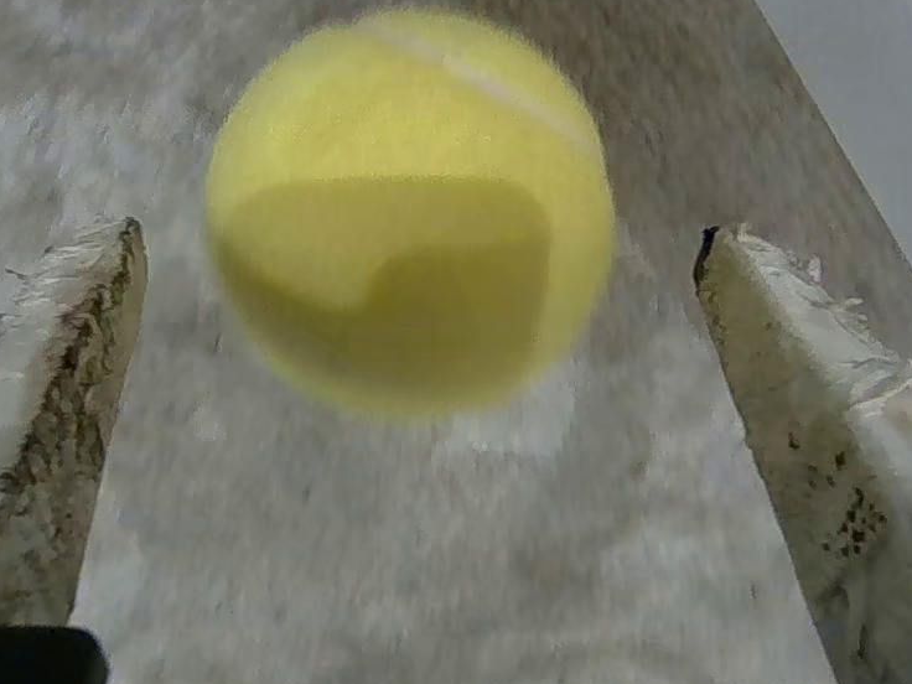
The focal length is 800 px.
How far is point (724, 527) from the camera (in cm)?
19.0
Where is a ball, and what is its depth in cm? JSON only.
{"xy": [410, 212], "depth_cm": 11.6}
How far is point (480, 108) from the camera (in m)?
0.113
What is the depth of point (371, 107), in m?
0.114
